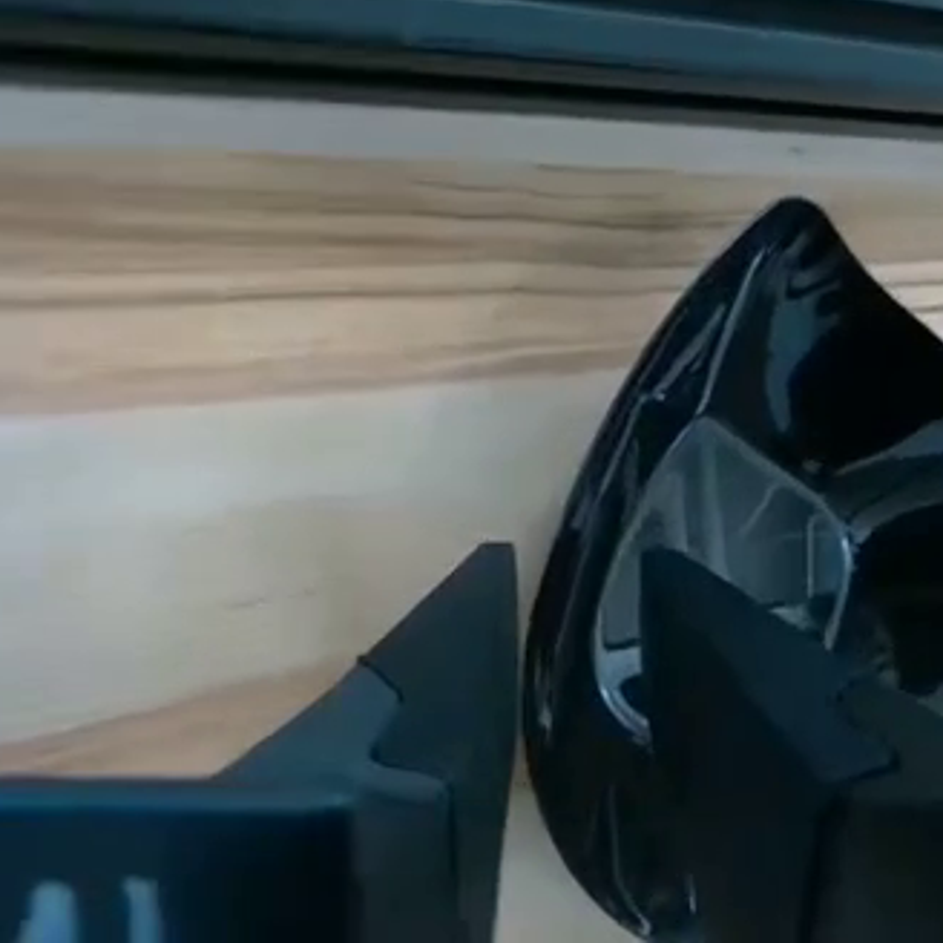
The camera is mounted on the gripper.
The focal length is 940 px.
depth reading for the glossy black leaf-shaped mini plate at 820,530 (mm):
139
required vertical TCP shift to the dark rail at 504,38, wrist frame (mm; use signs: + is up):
62
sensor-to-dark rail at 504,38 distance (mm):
110
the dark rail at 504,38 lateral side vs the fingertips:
left
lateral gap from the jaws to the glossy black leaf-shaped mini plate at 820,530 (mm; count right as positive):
36
